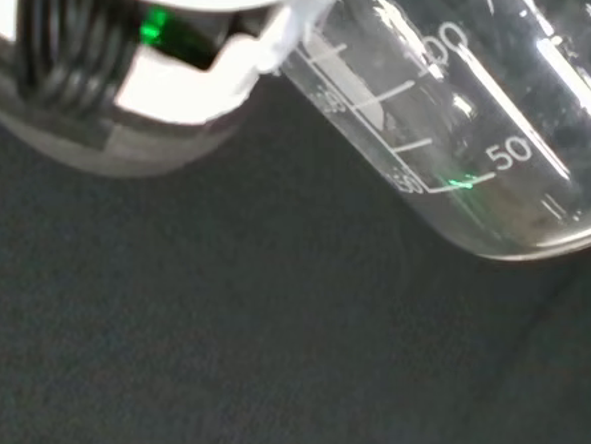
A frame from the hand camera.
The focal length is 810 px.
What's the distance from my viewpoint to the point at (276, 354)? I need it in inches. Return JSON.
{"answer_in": 12.2}
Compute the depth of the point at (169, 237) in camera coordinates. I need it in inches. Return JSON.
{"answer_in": 11.1}
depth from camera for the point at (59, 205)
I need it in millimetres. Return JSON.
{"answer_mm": 267}
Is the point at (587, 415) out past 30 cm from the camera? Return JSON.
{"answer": true}
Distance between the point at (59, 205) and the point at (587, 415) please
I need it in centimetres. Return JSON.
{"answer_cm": 25.1}
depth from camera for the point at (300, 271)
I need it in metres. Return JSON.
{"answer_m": 0.304}
